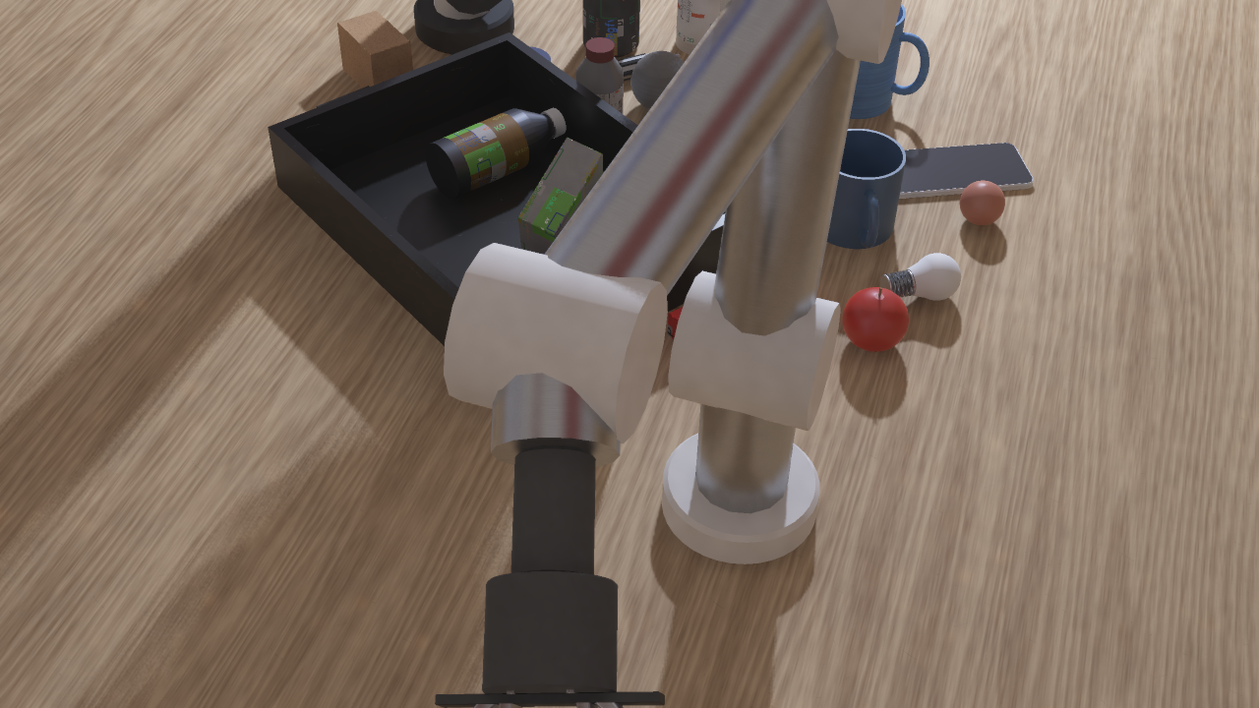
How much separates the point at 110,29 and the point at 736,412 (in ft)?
3.437

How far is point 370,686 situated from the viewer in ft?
3.760

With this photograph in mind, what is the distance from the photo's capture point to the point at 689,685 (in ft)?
3.782

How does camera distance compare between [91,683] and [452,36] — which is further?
[452,36]

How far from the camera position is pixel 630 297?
88.3 centimetres

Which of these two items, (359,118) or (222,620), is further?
(359,118)

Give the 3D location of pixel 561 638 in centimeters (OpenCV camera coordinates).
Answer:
(-3.7, 15.5, 83.2)

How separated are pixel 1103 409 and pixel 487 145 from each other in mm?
655

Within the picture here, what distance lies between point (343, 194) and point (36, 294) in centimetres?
30.9

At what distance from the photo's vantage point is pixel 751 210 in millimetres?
1076

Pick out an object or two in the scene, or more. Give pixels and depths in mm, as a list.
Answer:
- box (373, 49): 1678 mm
- ball (653, 76): 1662 mm

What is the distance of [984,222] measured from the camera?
1.553m

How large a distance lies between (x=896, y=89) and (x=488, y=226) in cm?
49.5

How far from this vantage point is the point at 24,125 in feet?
5.462

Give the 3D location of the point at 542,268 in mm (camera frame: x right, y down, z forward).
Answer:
(-51, -50, 900)

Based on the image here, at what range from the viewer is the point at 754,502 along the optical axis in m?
1.226

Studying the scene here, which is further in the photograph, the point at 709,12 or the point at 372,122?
the point at 709,12

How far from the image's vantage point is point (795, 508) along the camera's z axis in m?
1.238
